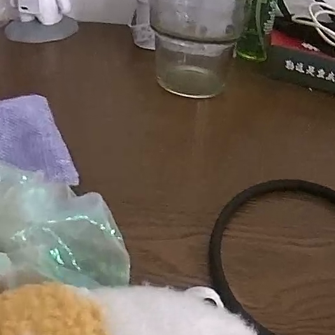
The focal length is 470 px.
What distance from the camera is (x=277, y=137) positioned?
0.370 m

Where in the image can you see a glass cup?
(194, 26)

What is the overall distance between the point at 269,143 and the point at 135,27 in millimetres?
201

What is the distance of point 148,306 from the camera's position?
0.556 ft

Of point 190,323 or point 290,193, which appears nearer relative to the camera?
point 190,323

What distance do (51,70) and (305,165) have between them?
0.245 metres

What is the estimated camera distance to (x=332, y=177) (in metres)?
0.337

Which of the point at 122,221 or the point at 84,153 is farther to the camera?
the point at 84,153

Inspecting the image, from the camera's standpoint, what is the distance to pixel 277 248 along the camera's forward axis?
27.2 cm

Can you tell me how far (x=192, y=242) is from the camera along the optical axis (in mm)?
269

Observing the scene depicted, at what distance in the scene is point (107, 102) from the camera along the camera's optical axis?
1.278 feet

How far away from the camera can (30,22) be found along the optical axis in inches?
19.72

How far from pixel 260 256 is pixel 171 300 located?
0.103 metres

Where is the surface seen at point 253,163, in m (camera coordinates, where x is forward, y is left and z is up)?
(0.337, -0.061, 0.004)

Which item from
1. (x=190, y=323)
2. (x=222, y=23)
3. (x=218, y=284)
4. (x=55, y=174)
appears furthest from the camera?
(x=222, y=23)

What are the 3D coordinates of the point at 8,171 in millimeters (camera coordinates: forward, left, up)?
(222, 76, 0)

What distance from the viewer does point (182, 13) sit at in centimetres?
35.7

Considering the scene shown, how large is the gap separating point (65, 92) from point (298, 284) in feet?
0.828
